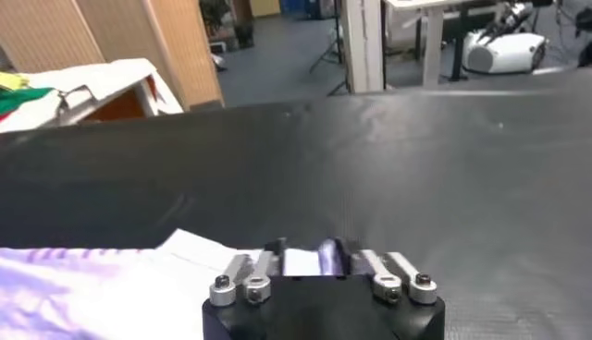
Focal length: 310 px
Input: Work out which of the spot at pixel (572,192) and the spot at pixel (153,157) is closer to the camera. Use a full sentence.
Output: Checking the spot at pixel (572,192) against the spot at pixel (153,157), the one with less depth is the spot at pixel (572,192).
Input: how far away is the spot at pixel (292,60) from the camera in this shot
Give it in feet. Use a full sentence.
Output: The photo places the spot at pixel (292,60) at a depth of 11.9 feet.
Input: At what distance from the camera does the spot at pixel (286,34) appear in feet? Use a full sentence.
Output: From the viewpoint of this photo, the spot at pixel (286,34) is 16.2 feet away.
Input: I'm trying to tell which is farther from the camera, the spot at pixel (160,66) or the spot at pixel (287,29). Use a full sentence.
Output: Looking at the spot at pixel (160,66) and the spot at pixel (287,29), the one further back is the spot at pixel (287,29).
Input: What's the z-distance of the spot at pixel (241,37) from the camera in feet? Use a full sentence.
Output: Relative to the camera, the spot at pixel (241,37) sits at a depth of 15.2 feet.
